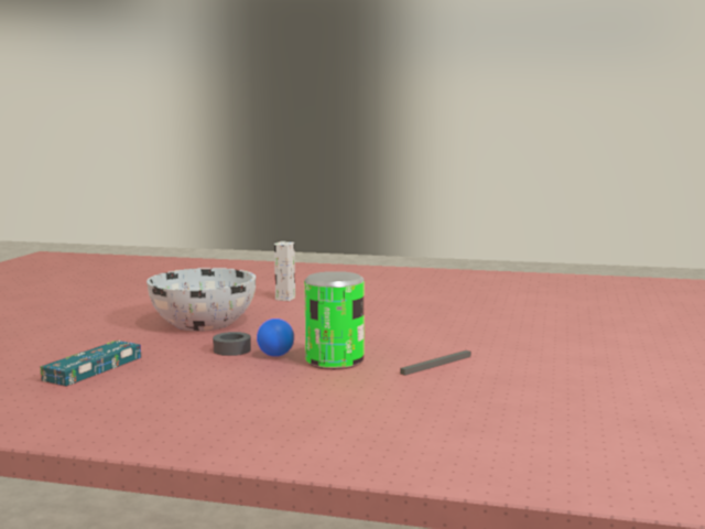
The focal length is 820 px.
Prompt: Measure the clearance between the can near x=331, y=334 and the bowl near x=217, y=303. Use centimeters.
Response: Approx. 16.0 cm.

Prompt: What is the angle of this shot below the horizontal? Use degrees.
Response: Approx. 11°.

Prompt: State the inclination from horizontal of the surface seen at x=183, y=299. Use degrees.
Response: Approx. 83°.

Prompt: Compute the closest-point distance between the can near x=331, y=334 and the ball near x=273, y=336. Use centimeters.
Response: Approx. 2.0 cm.

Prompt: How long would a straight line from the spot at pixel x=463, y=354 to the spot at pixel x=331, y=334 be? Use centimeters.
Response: Approx. 17.7 cm.

